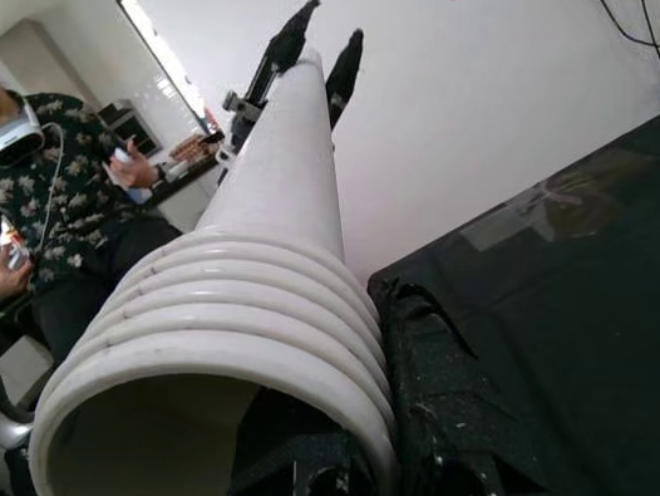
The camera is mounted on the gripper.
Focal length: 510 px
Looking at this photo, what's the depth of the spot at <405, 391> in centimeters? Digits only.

6.5

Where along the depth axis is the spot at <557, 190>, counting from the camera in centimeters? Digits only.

62.0

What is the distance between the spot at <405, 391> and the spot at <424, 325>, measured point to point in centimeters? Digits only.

1.5

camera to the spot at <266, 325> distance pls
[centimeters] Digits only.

6.1

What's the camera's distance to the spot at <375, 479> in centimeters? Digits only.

6.3

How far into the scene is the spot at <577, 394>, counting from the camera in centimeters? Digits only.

32.2

